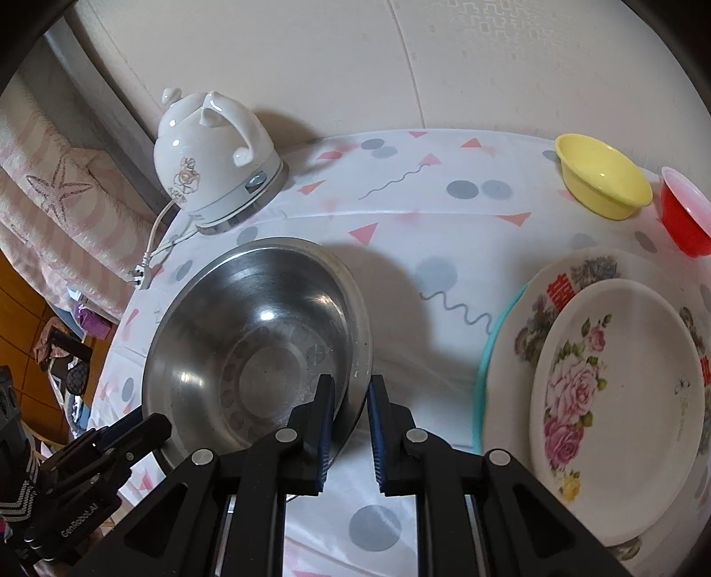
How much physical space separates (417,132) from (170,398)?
15.59 inches

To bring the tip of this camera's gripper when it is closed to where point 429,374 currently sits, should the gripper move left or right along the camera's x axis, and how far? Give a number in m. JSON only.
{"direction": "right", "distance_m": 0.047}

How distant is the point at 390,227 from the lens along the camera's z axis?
223 millimetres

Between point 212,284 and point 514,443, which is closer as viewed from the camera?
point 514,443

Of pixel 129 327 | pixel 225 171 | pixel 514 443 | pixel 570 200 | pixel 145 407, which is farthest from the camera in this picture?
pixel 129 327

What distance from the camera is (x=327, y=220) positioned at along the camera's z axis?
25.0 cm

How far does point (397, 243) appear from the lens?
21.3 cm

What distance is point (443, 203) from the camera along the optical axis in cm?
22.0

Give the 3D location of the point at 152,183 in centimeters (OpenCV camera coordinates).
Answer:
(-39.6, -25.2, 39.7)

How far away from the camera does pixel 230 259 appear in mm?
184

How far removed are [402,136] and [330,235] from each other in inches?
7.57

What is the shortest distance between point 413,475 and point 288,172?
1.193 feet

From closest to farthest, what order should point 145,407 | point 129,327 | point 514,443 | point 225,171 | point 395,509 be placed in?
point 514,443, point 395,509, point 145,407, point 225,171, point 129,327

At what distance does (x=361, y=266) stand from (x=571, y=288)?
152mm

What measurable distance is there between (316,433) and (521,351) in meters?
0.102

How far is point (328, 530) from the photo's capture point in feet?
0.408

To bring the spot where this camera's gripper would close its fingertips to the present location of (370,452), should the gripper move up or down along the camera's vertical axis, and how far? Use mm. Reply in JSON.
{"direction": "down", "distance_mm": 47}

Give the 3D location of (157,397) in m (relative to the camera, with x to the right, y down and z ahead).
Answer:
(-0.141, 0.064, 0.156)

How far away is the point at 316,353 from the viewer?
7.02 inches

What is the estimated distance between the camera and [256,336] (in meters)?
0.203

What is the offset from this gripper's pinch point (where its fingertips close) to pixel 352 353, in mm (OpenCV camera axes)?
(0, -17, -8)

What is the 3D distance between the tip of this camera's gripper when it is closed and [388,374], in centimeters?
4.2

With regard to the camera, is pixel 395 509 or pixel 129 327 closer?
pixel 395 509

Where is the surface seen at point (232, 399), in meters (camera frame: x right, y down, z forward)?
(-0.089, 0.069, 0.186)

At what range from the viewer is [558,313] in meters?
0.117

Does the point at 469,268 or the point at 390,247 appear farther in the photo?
the point at 390,247

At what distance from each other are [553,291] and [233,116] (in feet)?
0.930
